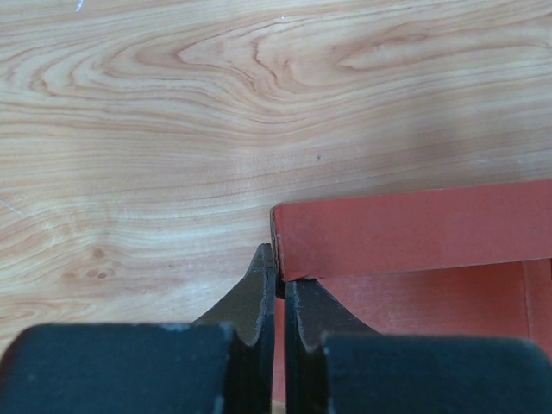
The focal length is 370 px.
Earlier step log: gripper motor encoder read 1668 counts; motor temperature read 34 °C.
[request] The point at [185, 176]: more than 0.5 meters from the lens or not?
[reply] no
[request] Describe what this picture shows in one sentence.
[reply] A dark gripper is closed at the edge of a red box-like object resting on a light wooden-looking surface.
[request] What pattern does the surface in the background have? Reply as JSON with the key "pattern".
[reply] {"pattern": "wood grain"}
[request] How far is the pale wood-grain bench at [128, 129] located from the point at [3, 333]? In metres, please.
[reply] 0.123 meters
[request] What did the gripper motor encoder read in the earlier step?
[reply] The gripper motor encoder read 1668 counts.
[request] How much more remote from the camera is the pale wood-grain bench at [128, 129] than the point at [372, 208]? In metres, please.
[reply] 0.088 meters
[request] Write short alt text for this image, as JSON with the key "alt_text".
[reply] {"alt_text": "Close-up from a gripper camera, with dark fingers at the edge of a red box"}
